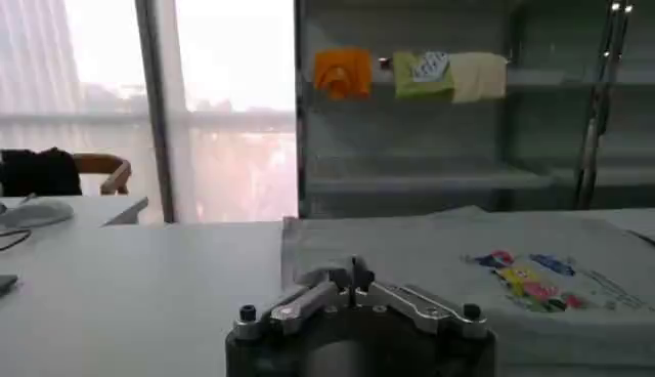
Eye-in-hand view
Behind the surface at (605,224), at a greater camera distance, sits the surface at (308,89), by 32.9 inches.
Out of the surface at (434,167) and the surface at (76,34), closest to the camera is the surface at (434,167).
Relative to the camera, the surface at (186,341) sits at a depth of 12.2 inches.
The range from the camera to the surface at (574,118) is 45.0 inches.
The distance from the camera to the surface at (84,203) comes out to 28.0 inches.
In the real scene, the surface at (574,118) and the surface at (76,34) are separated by 83.6 inches, point to point.
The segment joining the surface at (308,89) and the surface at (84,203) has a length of 37.7 inches.
